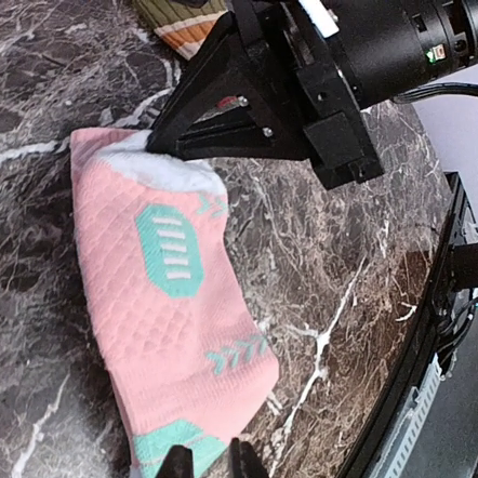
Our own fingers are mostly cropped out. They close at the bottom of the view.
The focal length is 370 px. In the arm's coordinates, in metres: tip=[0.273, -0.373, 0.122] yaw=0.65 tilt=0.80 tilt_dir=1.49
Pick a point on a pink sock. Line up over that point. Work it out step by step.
Pink sock: pixel (191, 364)
Where the gripper would land: (117, 405)
Offset right in the image ≈ 0.041 m
Offset up in the image ≈ 0.016 m
Image right, in the arm's axes = (cos(yaw), sin(yaw)) = (cos(0.65), sin(0.65)) = (0.796, 0.605)
Image up, in the arm's axes = (-sin(yaw), cos(yaw)) = (-0.605, 0.796)
Move = offset right × image right + offset up × image up = 0.041 × (0.796, 0.605) + 0.016 × (-0.605, 0.796) = (0.023, 0.038) m
Target = tip + move = (0.273, -0.373) + (0.023, 0.038) = (0.296, -0.335) m
Length of the move = √(0.023² + 0.038²) = 0.044 m
Lined up before moving (within 0.02 m)? 0.044 ≥ 0.02, so no
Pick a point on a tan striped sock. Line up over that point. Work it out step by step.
Tan striped sock: pixel (182, 26)
Where the gripper would land: (117, 405)
Offset right in the image ≈ 0.049 m
Offset up in the image ≈ 0.243 m
Image right, in the arm's axes = (cos(yaw), sin(yaw)) = (cos(0.65), sin(0.65)) = (0.796, 0.605)
Image up, in the arm's axes = (-sin(yaw), cos(yaw)) = (-0.605, 0.796)
Move = offset right × image right + offset up × image up = 0.049 × (0.796, 0.605) + 0.243 × (-0.605, 0.796) = (-0.108, 0.223) m
Target = tip + move = (0.273, -0.373) + (-0.108, 0.223) = (0.165, -0.150) m
Length of the move = √((-0.108)² + 0.223²) = 0.248 m
Lined up before moving (within 0.02 m)? 0.248 ≥ 0.02, so no
